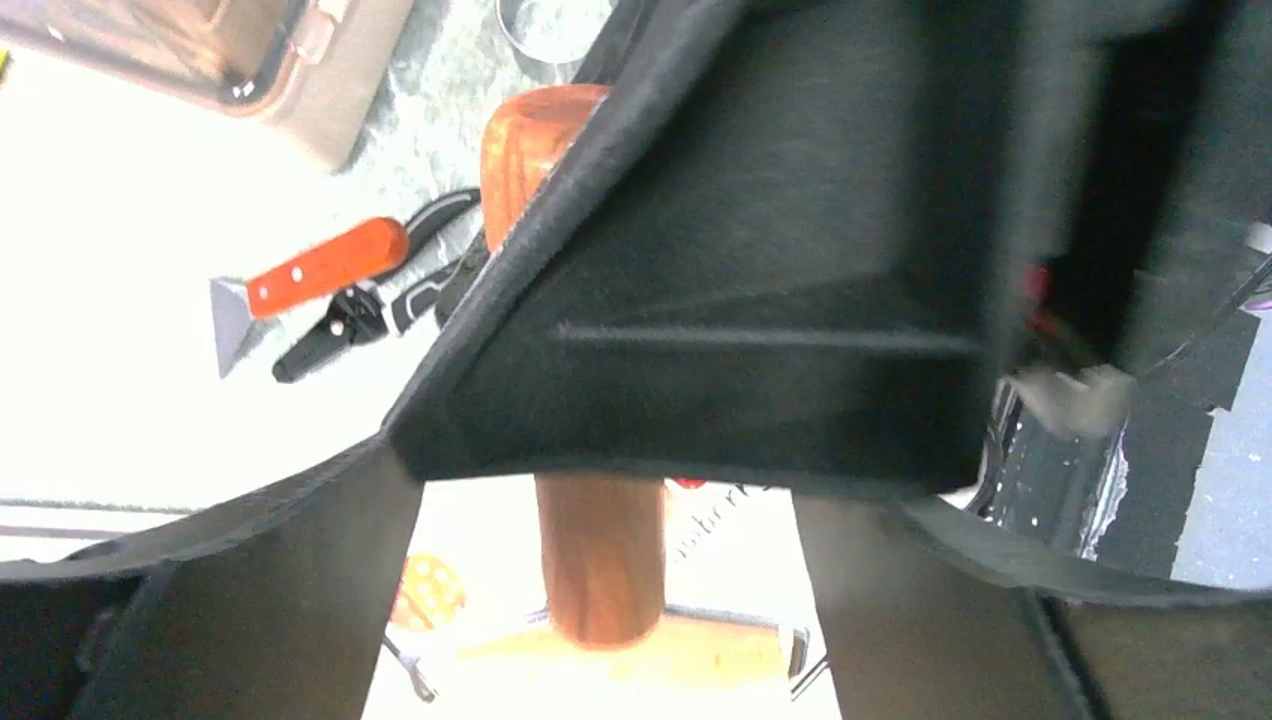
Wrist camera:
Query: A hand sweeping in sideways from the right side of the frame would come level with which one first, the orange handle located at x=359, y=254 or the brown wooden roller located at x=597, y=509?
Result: the brown wooden roller
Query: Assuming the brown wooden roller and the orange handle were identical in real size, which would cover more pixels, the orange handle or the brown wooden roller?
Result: the brown wooden roller
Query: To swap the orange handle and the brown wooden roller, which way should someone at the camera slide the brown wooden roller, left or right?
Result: left
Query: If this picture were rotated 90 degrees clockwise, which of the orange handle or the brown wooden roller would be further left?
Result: the brown wooden roller
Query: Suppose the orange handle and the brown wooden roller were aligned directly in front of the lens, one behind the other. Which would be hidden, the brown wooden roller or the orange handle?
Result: the orange handle
